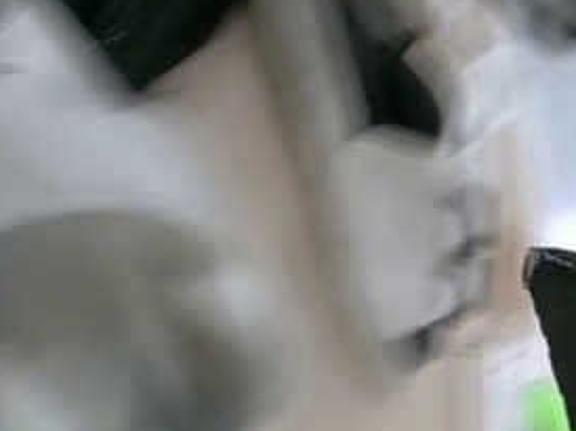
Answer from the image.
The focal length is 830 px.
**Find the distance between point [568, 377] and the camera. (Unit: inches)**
That's 4 in.

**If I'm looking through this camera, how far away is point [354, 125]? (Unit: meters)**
Roughly 0.34 m from the viewpoint.

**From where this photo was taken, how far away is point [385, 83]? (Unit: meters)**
Looks like 0.32 m.

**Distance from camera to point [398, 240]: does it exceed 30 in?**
No.

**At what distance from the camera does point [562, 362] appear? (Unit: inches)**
Close to 4 in.

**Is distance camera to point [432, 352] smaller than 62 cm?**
Yes.

